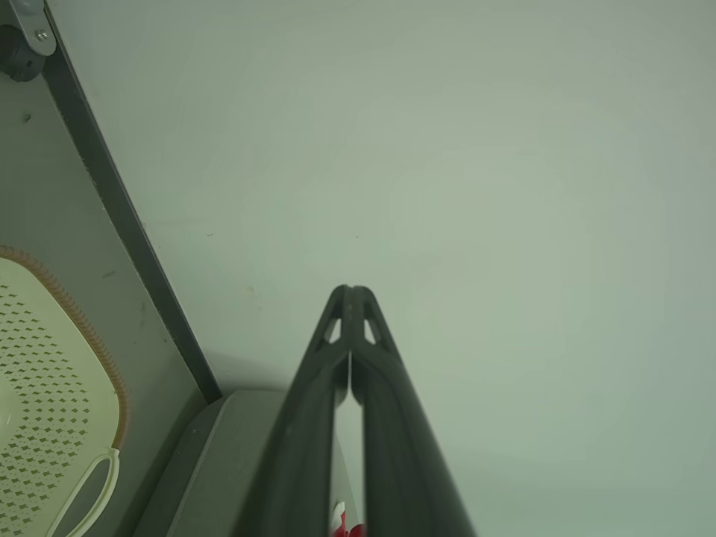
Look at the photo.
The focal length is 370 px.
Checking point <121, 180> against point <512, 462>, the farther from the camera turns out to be point <512, 462>.
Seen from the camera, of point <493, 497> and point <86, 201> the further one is point <493, 497>.
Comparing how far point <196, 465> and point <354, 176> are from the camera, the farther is point <196, 465>.
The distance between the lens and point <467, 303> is 0.672 metres.
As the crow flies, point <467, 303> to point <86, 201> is 0.686 metres.
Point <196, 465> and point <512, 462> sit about 0.778 metres from each other.
